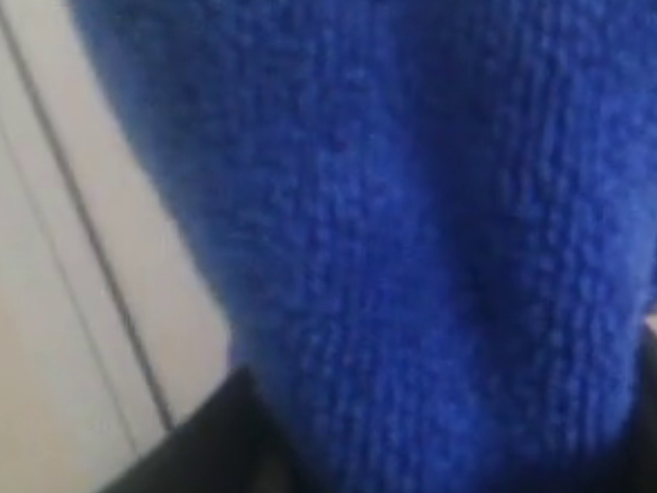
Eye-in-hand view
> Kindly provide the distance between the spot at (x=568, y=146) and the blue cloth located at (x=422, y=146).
Somewhere around 0.011 m.
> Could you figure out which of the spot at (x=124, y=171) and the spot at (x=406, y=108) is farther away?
Probably the spot at (x=124, y=171).
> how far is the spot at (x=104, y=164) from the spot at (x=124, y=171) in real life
Roughly 0.003 m.
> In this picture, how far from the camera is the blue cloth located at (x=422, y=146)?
0.083 m from the camera.
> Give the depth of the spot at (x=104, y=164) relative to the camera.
I'd estimate 0.148 m.
